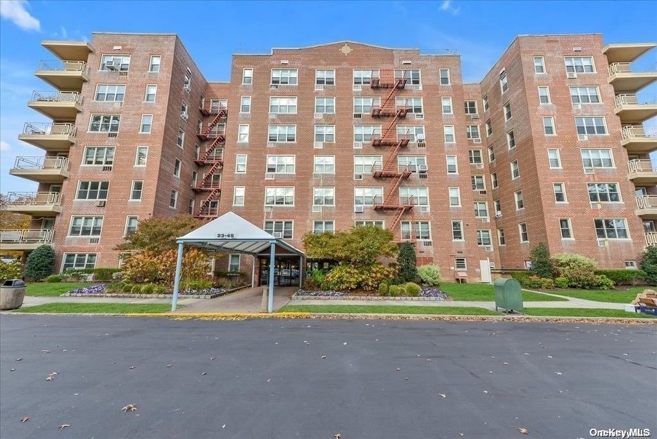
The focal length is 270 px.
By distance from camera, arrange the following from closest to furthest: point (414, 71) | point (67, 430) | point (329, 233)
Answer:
point (67, 430) → point (329, 233) → point (414, 71)

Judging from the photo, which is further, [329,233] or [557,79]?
[557,79]

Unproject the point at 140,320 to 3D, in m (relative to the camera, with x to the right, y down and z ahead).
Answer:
(-7.15, 3.83, 10.41)

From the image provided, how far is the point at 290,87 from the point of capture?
29.1 metres

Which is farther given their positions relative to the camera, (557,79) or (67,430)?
(557,79)

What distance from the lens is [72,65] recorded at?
2723 cm

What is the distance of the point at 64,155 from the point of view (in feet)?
86.3

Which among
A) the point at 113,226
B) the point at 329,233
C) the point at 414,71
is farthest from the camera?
the point at 414,71

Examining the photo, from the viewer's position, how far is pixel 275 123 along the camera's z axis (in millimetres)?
28250

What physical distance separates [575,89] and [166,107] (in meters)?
39.6

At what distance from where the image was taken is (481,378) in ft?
17.1

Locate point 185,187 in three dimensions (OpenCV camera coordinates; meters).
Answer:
(-15.34, -3.47, 29.33)

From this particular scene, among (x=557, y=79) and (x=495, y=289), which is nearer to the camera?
(x=495, y=289)

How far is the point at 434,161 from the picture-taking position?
27094 mm

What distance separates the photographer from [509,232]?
27391 millimetres

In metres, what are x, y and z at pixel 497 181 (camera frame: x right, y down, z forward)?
(18.34, -4.07, 29.75)

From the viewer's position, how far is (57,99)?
26.1 metres

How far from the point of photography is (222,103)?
110ft

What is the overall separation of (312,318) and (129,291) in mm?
12653

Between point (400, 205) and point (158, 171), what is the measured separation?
2269cm

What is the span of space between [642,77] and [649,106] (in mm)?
3030

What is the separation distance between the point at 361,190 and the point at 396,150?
209 inches

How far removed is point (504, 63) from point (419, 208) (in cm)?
1909
